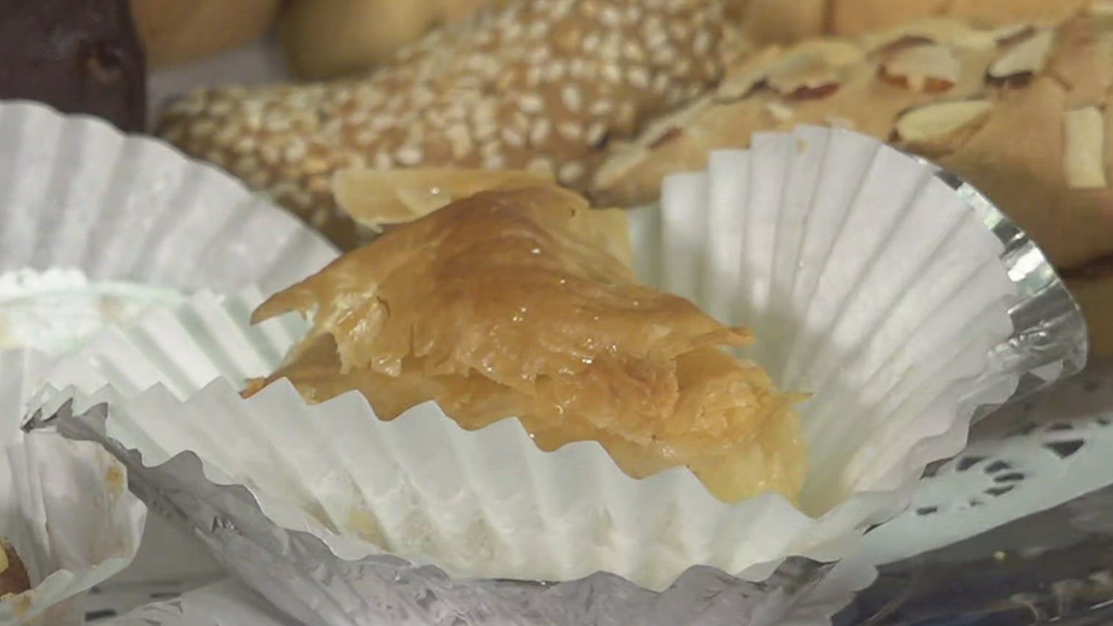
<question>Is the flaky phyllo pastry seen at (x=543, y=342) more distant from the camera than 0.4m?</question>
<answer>No.</answer>
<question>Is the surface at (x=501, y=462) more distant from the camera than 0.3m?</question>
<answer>No.</answer>
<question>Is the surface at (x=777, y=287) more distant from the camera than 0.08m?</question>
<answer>Yes.</answer>
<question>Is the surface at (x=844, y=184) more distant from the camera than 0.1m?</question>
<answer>Yes.</answer>
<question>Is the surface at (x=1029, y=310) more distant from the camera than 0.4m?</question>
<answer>No.</answer>
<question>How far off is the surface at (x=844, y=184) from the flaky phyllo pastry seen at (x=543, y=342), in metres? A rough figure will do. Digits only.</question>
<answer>0.05</answer>
